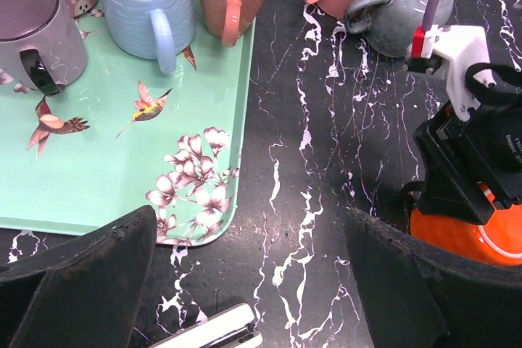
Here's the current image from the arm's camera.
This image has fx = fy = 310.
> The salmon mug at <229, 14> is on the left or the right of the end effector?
Left.
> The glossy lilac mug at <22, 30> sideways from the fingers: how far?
19.6 cm to the left.
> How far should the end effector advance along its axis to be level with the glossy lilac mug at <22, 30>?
Something like 18.3 cm.
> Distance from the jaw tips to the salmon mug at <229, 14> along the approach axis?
Roughly 23.9 cm.
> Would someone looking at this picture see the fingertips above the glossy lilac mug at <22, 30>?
No.
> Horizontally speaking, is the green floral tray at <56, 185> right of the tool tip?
No.
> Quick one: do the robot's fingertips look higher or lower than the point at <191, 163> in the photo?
In the photo, the robot's fingertips appear lower than the point at <191, 163>.
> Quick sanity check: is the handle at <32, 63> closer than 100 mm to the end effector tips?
No.
